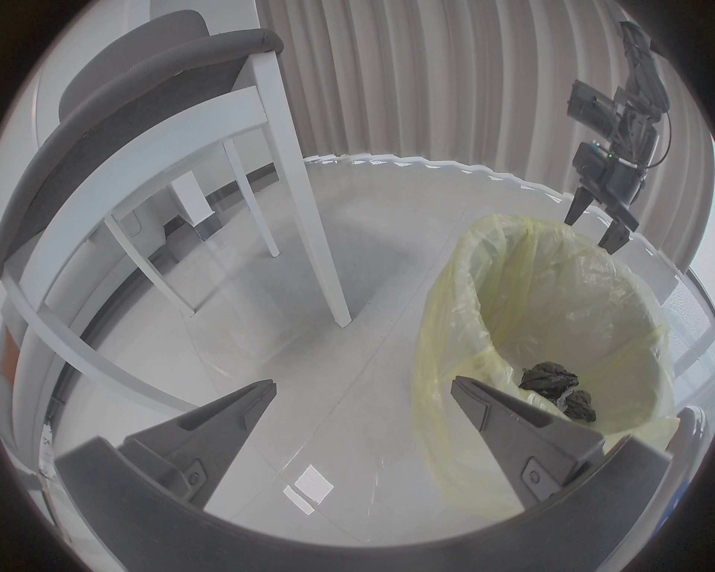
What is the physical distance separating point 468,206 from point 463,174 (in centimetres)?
46.5

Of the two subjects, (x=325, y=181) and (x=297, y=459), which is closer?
(x=297, y=459)

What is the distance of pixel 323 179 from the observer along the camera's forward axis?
3.809 ft

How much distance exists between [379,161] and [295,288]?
130.5 cm

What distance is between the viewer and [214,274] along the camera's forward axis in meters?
0.633

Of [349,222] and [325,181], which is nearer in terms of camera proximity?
[349,222]

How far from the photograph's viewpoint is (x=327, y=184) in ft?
3.544

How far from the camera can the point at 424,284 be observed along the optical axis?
455mm

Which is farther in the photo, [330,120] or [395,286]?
[330,120]

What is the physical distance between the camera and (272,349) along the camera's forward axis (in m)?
0.398

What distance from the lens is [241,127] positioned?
0.127 m

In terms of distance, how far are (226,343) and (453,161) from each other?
4.993 ft

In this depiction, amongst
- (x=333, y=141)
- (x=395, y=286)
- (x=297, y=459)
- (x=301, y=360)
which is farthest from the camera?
(x=333, y=141)

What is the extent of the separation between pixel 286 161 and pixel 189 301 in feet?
2.204

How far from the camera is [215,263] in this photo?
0.687 metres

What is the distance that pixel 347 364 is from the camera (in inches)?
14.03

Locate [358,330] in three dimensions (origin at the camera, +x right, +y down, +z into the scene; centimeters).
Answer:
(0.3, 9.3, 40.0)

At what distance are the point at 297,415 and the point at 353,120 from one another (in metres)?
1.776

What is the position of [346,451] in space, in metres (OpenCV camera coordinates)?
(-0.016, 0.266, 0.253)

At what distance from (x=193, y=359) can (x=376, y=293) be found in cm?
51.6

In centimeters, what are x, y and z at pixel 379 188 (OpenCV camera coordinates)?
(11.3, -49.4, 90.6)

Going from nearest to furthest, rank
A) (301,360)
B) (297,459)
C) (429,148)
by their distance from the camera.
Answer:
(297,459), (301,360), (429,148)

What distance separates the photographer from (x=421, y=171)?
3.402 ft
